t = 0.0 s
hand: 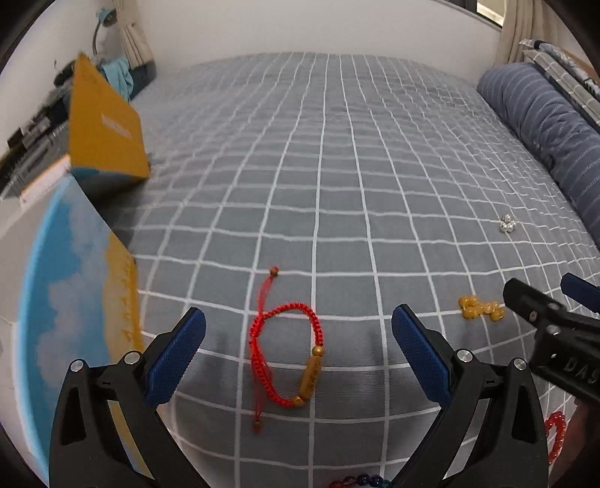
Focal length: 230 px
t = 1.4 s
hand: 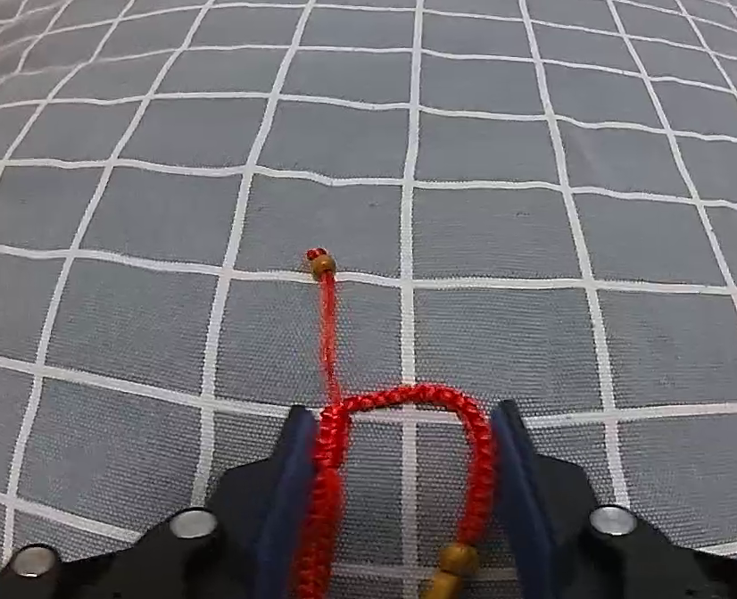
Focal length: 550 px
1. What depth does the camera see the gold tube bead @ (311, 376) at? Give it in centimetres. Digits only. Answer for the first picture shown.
13.3
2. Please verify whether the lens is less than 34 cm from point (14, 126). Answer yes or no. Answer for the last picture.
Yes.
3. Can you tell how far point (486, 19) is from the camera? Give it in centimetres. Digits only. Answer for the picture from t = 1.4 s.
22.4
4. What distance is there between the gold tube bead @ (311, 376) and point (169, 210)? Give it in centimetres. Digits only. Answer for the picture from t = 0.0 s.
22.9
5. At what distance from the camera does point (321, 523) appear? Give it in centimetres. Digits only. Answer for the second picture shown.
11.1
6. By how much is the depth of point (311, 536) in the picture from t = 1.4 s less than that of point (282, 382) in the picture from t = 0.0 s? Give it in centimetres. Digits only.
2.5
